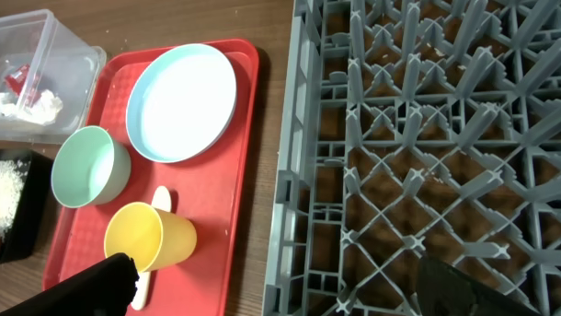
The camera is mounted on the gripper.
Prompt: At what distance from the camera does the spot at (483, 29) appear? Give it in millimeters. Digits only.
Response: 316

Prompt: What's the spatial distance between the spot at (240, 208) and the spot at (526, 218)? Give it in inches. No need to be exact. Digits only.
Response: 11

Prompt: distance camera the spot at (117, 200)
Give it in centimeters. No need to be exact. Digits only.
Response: 43

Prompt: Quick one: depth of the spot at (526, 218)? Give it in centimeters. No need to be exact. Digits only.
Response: 27

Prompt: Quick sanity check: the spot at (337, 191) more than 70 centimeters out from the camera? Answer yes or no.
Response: No

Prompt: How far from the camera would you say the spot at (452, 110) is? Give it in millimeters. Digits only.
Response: 311

